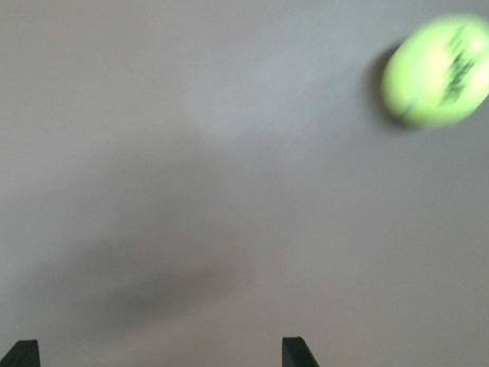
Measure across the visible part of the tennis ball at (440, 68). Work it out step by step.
True size ≈ 6.5 cm
Endpoints: (407, 39), (480, 102)
Size in pixels = sqrt((480 - 407)^2 + (102 - 39)^2) = 96 px
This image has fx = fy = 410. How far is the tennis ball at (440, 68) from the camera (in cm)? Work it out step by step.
Depth = focal length * true size / size in pixels = 410 * 6.5 / 96 = 27.8 cm
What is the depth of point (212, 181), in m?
0.342
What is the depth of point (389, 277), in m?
0.344
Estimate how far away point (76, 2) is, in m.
0.328
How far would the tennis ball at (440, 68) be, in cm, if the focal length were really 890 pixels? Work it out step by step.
Depth = focal length * true size / size in pixels = 890 * 6.5 / 96 = 60.3 cm
